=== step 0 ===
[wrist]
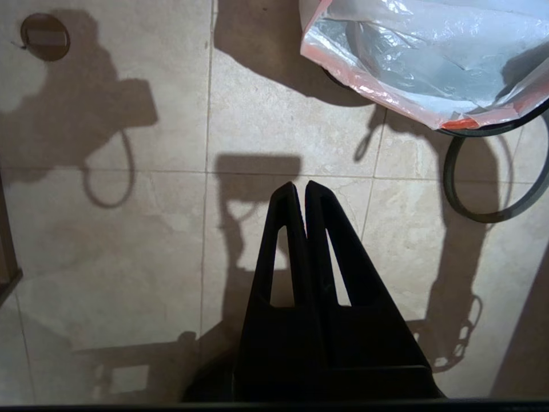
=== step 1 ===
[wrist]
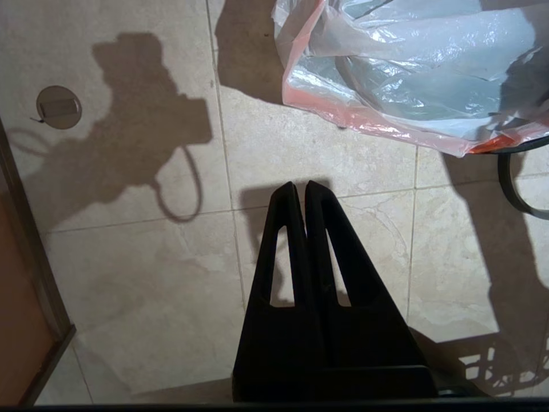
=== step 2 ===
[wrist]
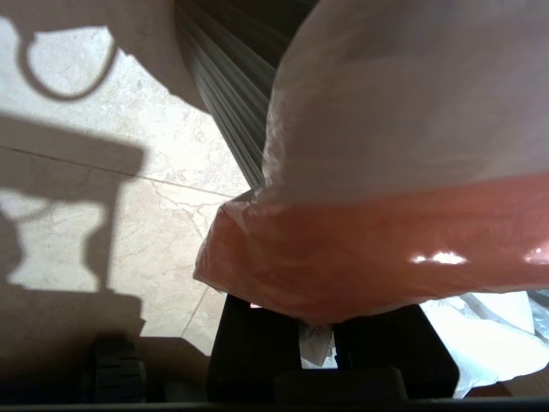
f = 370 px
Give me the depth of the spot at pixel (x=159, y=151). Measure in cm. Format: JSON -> {"estimate_cm": 38.4}
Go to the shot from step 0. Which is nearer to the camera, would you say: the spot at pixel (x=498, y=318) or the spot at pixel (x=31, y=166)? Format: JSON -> {"estimate": "spot at pixel (x=31, y=166)"}
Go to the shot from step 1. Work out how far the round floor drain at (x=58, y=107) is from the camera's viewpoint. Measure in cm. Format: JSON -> {"estimate_cm": 51.6}
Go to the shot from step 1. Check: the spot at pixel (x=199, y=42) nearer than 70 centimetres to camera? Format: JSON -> {"estimate": true}
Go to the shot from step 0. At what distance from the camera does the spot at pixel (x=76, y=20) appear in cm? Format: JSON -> {"estimate_cm": 50.2}
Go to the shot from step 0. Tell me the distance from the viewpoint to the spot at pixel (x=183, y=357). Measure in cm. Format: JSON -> {"estimate_cm": 73.0}
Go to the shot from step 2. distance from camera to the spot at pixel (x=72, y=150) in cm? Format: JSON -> {"estimate_cm": 35.4}
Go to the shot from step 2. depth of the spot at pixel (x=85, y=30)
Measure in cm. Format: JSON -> {"estimate_cm": 30.0}
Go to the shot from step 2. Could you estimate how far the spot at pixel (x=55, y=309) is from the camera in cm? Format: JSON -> {"estimate_cm": 46.7}
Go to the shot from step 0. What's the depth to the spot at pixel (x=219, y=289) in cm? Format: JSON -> {"estimate_cm": 69.6}
